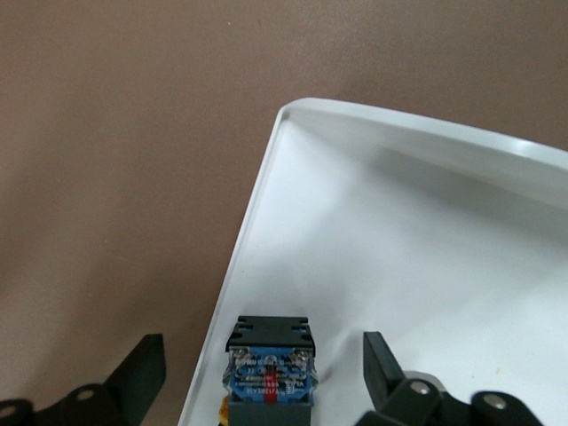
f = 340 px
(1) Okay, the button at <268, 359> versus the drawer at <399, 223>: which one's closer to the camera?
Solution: The button
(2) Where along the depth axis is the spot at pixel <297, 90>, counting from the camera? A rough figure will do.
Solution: About 22 cm
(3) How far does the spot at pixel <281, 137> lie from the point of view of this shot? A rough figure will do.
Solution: About 20 cm
